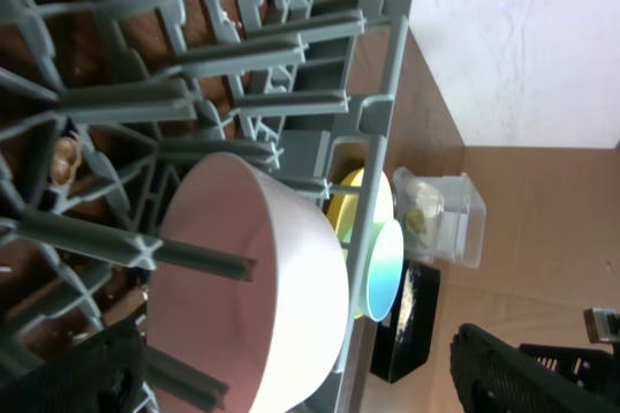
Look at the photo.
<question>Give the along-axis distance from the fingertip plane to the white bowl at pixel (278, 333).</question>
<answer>25 millimetres.</answer>
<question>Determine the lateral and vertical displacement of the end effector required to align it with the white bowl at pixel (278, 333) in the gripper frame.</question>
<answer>6 millimetres to the left, then 22 millimetres down.</answer>
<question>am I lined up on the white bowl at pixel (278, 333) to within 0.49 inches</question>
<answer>No.</answer>
